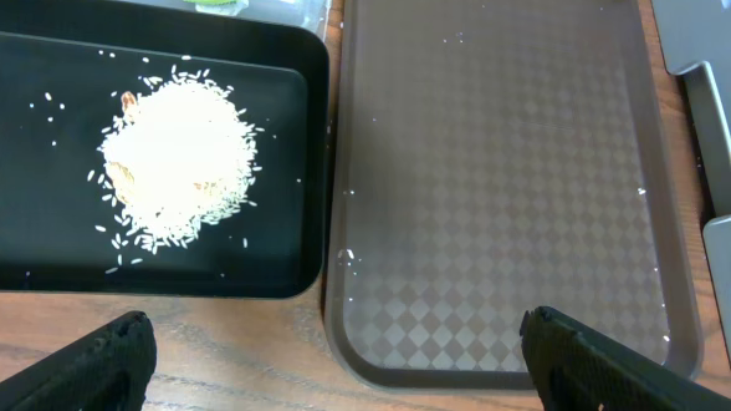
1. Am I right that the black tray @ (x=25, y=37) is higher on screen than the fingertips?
yes
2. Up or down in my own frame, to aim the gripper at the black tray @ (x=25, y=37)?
up
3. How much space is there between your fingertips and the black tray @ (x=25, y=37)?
about 32.2 cm
